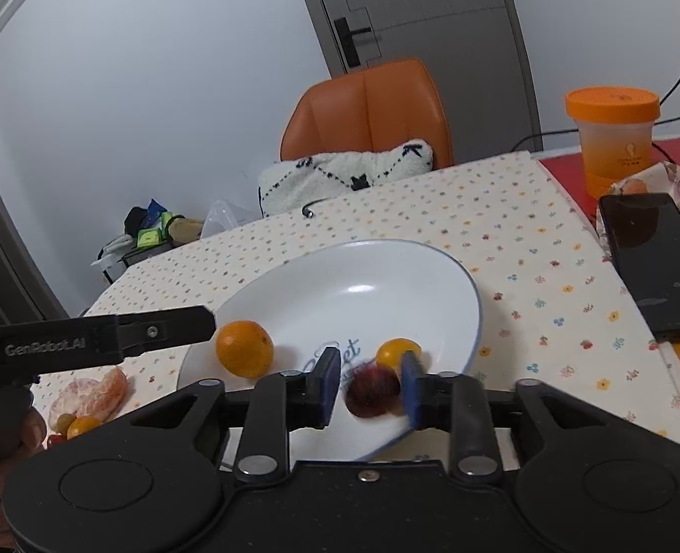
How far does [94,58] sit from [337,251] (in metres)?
2.138

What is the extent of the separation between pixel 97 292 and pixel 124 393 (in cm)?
263.0

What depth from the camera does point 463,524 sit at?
43 mm

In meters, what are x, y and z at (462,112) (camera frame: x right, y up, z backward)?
(0.548, 0.745, -1.530)

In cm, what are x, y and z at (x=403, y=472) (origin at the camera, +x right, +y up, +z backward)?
(1.0, -3.3, -5.7)

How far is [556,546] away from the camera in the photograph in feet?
0.111

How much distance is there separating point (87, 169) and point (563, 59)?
8.184 ft

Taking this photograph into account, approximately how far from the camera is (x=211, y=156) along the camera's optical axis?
1.766 m

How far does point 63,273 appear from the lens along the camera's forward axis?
91.62 inches

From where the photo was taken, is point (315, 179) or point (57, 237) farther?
point (57, 237)

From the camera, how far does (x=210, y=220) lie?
1.688m

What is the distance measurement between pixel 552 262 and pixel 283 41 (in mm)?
1630

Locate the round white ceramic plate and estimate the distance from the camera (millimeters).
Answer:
(398,277), 280 millimeters

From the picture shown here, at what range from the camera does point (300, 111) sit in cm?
96.1

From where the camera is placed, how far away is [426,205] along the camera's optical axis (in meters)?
0.416

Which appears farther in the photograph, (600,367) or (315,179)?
(315,179)

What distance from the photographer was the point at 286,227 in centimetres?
51.1

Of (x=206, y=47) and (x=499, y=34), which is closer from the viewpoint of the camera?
(x=499, y=34)
